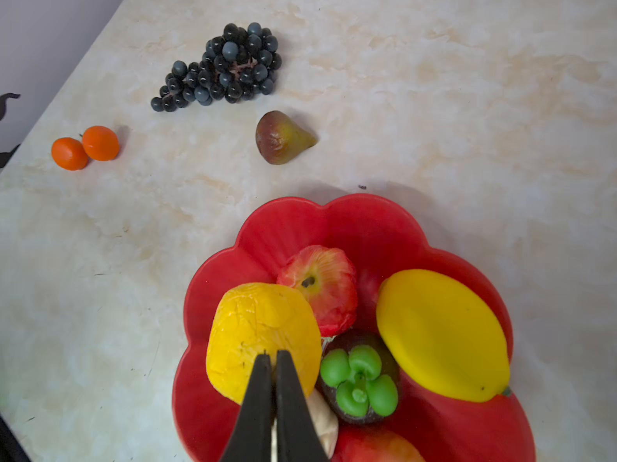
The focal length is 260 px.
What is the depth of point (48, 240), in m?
0.365
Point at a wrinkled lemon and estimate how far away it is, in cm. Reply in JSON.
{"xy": [264, 318], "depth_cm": 11.3}
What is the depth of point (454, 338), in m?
0.154
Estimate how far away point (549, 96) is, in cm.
25.7
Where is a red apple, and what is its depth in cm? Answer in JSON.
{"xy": [319, 271], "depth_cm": 19.8}
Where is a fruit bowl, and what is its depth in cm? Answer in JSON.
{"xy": [453, 430], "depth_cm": 19.0}
